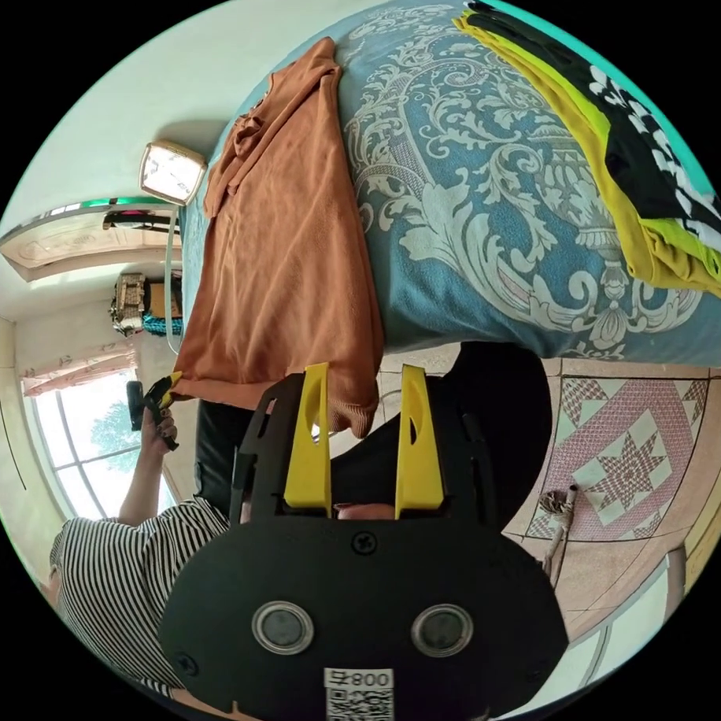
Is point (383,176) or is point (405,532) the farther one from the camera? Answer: point (383,176)
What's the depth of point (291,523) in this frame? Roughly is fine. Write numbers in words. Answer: two inches
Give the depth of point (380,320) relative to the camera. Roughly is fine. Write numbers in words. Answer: eight inches
